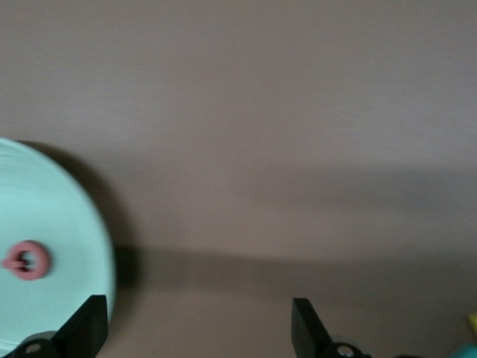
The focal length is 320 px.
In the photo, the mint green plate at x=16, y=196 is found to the left of the gripper.
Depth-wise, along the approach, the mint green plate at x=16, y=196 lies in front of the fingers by 9.3 centimeters.
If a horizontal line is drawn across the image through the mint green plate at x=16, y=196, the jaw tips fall below it.
